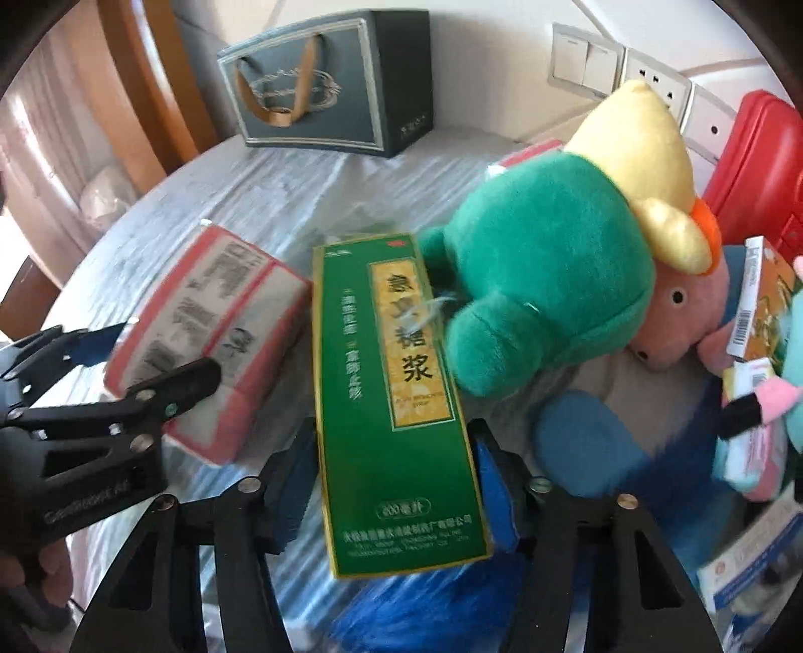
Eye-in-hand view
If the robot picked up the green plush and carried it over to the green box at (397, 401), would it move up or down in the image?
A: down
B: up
A
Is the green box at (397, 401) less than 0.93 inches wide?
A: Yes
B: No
B
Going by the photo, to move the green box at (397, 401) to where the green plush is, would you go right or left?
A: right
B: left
A
